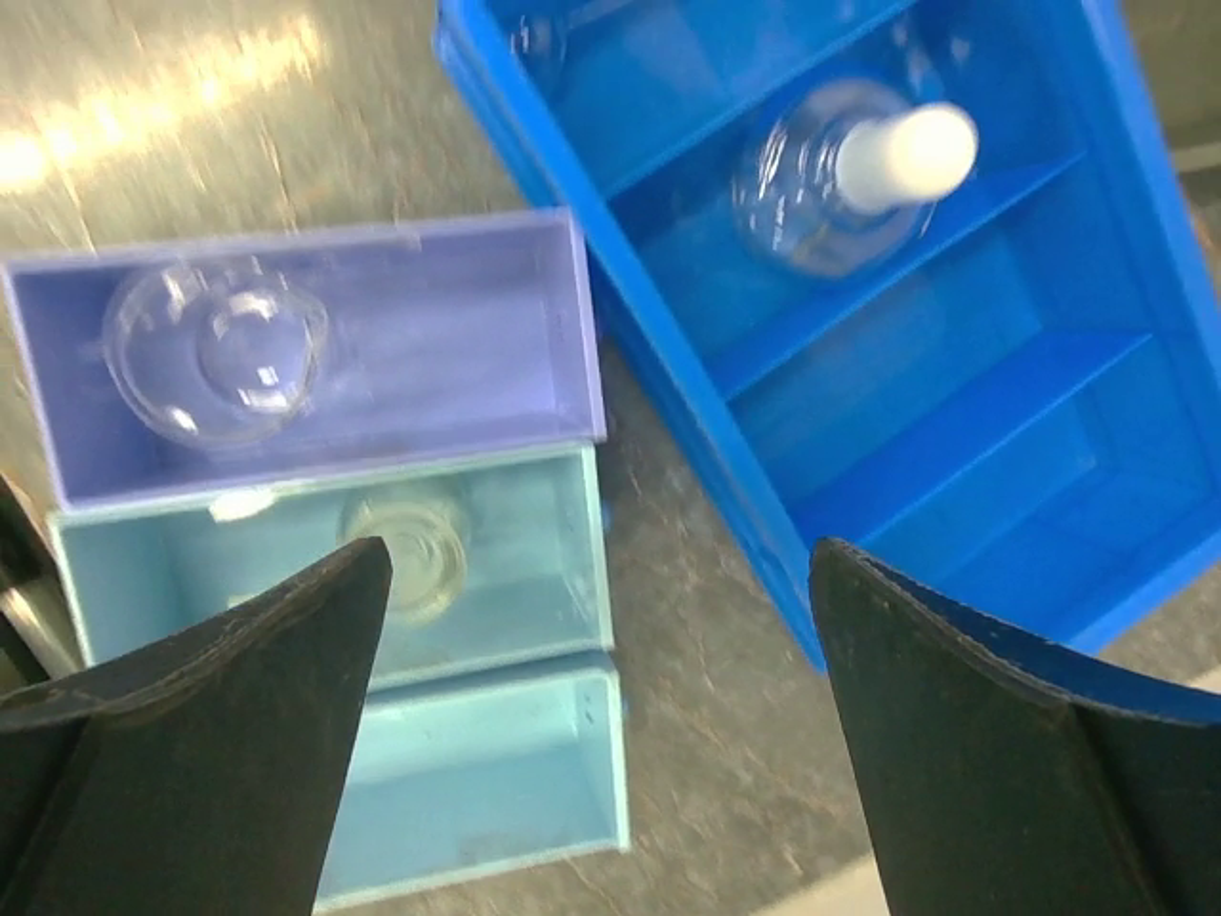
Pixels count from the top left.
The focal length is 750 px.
Input: Width of the white stopper seen at (905, 161) please.
1. 26 millimeters 2. 12 millimeters
Output: 1. 26 millimeters
Input: Depth of the white stopper seen at (905, 161) from the viewer?
1. 347 millimeters 2. 225 millimeters
Output: 2. 225 millimeters
Input: What is the true length of the white stopper seen at (905, 161), not its size in pixels?
1. 173 millimeters 2. 339 millimeters 3. 88 millimeters 4. 45 millimeters
Output: 4. 45 millimeters
